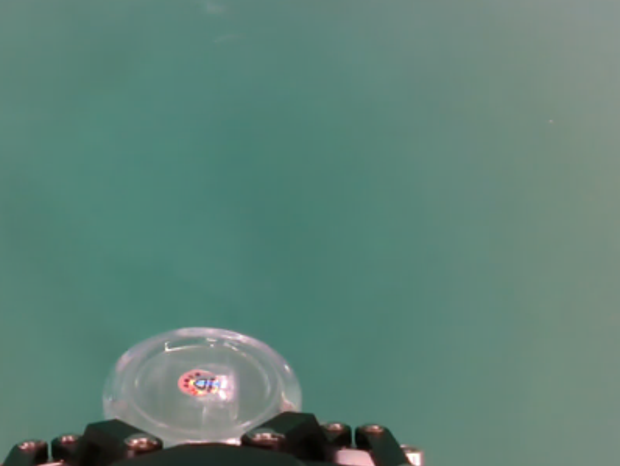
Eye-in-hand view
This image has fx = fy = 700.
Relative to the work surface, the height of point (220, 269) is 0.0 centimeters.
